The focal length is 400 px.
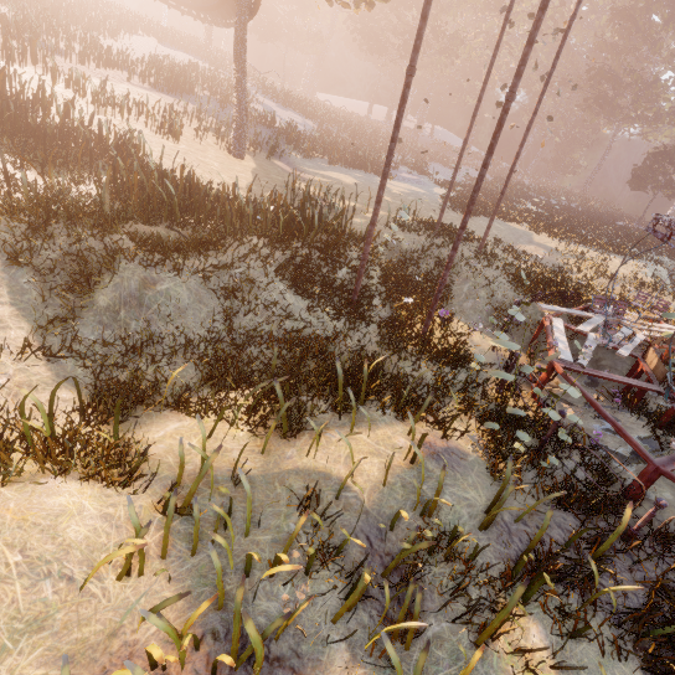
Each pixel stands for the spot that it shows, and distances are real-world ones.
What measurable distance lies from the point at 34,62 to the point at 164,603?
24.4 meters

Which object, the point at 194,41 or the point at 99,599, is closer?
the point at 99,599

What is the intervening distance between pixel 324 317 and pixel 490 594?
710cm

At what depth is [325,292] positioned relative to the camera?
10537 millimetres

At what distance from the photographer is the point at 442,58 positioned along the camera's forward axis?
5450 cm

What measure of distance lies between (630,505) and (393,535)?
343cm

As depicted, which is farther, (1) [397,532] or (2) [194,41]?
(2) [194,41]

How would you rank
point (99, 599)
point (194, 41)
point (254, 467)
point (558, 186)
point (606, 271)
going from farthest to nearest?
point (558, 186) > point (194, 41) > point (606, 271) > point (254, 467) > point (99, 599)

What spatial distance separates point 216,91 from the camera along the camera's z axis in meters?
31.6

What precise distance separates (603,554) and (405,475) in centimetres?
324

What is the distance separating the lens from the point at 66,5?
3206cm

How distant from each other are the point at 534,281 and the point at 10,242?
15.6m

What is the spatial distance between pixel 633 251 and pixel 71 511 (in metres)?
30.7

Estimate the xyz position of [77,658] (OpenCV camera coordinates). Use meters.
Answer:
(-2.32, 2.88, 3.52)

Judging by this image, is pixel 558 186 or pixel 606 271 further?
pixel 558 186

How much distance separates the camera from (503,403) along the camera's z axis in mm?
8950

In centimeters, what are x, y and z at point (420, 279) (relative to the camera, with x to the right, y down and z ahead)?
(300, -204, 1424)

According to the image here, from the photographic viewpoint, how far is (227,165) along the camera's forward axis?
1898 centimetres

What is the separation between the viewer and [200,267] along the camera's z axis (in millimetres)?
9335

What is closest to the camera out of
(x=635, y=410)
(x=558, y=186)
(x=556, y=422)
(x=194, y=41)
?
(x=556, y=422)

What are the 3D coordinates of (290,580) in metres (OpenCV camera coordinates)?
(-0.51, 2.74, 4.36)

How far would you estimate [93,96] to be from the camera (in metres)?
17.7

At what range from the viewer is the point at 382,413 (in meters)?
7.47
